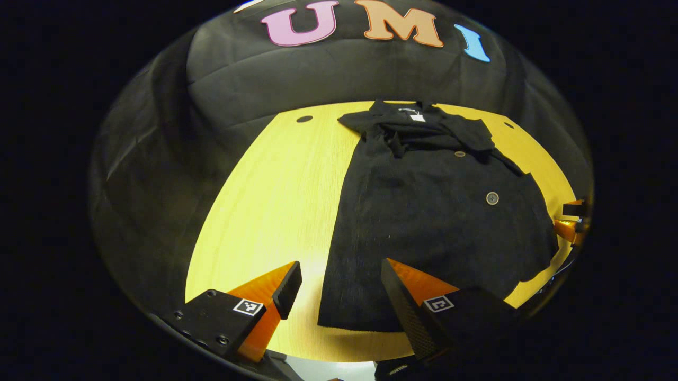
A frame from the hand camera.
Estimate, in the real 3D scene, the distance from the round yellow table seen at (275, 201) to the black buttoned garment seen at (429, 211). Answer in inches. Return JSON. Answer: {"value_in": 8.6}
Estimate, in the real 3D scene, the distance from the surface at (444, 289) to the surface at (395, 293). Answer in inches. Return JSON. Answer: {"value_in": 1.4}
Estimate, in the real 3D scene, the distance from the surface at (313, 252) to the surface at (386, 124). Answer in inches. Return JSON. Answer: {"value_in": 11.0}
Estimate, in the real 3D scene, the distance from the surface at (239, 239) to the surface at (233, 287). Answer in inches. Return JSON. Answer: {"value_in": 3.1}
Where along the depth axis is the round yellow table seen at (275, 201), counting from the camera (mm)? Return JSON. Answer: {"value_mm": 242}
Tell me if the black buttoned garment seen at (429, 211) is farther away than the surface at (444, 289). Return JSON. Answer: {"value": true}
